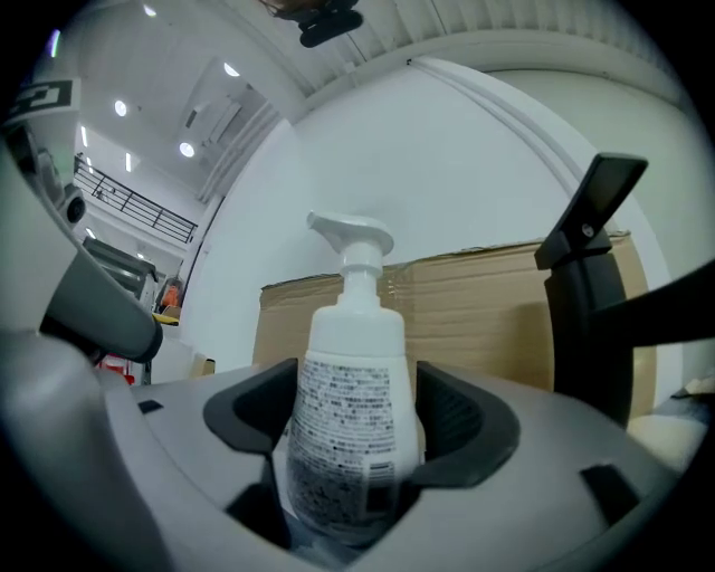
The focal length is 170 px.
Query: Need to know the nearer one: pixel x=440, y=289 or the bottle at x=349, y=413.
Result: The bottle at x=349, y=413
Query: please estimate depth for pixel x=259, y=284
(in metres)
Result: 0.421 metres
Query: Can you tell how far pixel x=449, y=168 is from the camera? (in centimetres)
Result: 23.9 centimetres
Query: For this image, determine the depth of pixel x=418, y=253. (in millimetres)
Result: 218 millimetres
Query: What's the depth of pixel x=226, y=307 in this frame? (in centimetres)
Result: 52.2 centimetres
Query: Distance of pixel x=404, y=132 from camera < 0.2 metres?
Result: No
